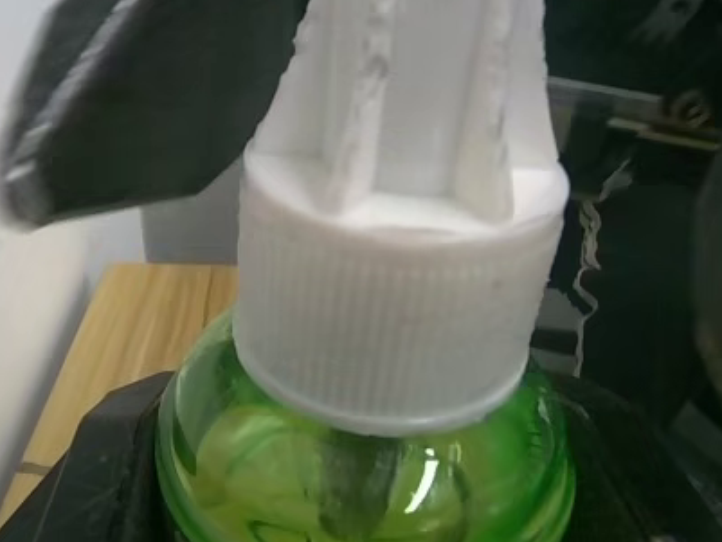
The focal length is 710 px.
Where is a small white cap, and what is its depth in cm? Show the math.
Pixel: (404, 193)
Edge pixels: (247, 153), (561, 172)
Size in the image = √((561 − 247)² + (172 − 153)²) = 315 px
Real size ≈ 2.5 cm
Depth = focal length × real size ÷ size in the image = 710 × 2.5 ÷ 315 = 5.6 cm
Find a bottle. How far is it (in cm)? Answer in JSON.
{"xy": [368, 478], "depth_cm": 5.9}
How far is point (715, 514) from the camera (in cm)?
6.2
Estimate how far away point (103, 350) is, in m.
0.494
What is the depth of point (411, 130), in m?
0.053
